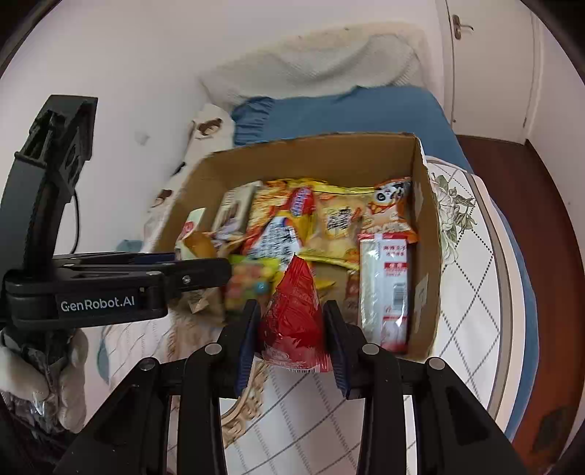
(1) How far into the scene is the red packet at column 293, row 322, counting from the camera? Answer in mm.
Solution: 96 mm
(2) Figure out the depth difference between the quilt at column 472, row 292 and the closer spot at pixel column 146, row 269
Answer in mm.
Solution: 124 mm
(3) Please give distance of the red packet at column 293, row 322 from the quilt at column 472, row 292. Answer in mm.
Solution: 253 mm
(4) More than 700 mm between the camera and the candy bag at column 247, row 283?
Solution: nope
